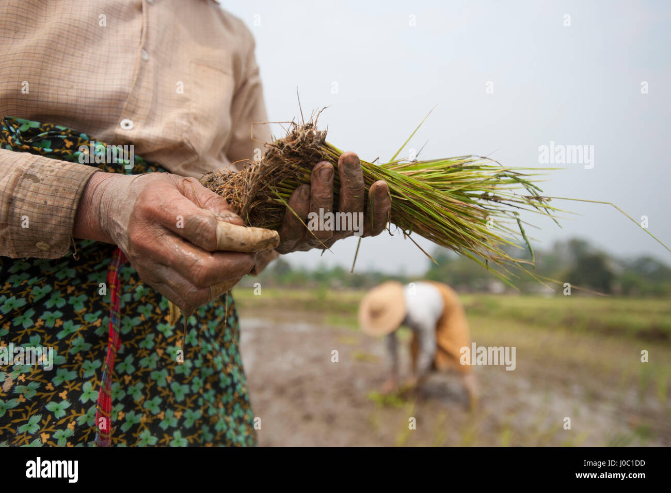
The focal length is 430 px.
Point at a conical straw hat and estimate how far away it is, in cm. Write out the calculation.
Position in the image: (382, 309)
Endpoints: (368, 334), (398, 282)
Apparent span = √((398 − 368)² + (334 − 282)²) = 60 px
Actual span ≈ 33.0 cm
Distance = focal length × actual span ÷ apparent span = 430 × 33.0 ÷ 60 = 236.5 cm
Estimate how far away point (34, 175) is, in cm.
55.0
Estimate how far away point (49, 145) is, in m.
0.60
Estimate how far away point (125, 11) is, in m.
0.67
